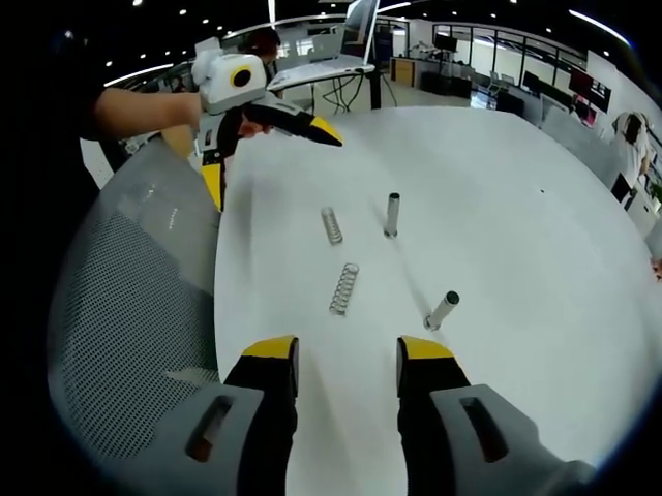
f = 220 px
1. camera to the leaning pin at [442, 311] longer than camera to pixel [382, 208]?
No.
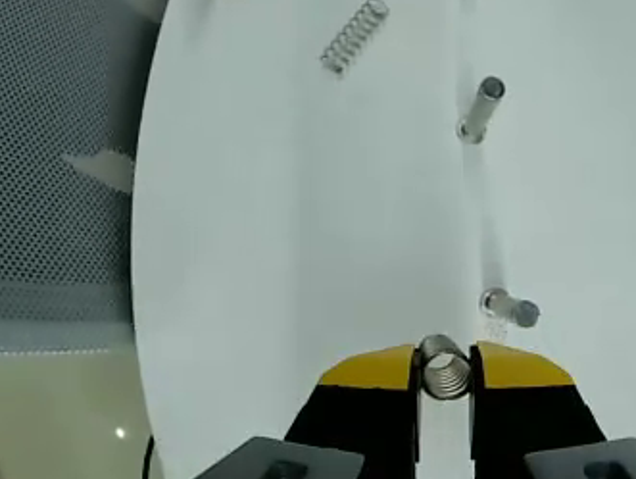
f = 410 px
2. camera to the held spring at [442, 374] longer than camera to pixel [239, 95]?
No.
